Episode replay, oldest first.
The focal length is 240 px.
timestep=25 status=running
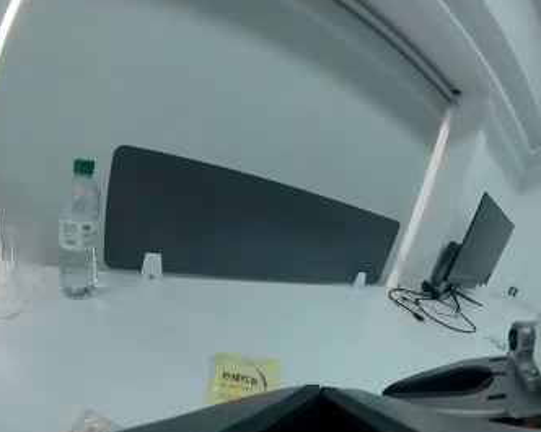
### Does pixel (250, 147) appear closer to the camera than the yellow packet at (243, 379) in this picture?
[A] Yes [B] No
B

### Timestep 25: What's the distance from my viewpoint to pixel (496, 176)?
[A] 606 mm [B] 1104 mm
B

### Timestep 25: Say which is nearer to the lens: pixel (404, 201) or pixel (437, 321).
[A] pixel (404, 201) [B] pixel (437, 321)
B

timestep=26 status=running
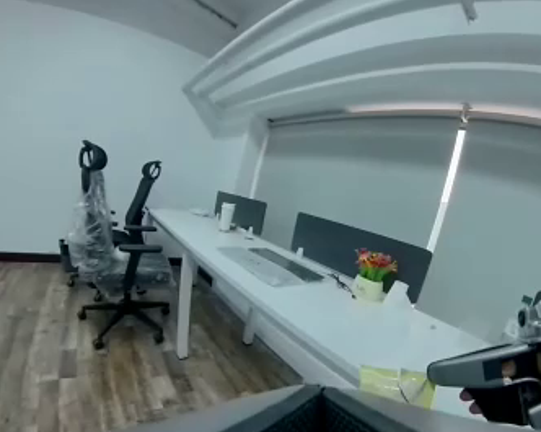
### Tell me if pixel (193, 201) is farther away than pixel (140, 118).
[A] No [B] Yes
B

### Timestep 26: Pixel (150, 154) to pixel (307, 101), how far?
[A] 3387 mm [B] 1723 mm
B

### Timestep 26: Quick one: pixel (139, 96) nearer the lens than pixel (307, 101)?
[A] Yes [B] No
B

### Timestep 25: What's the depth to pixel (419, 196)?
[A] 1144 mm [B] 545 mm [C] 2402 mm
A

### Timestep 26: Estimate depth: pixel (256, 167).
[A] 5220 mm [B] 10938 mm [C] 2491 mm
C

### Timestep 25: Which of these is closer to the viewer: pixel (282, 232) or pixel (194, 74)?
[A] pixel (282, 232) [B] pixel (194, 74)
A

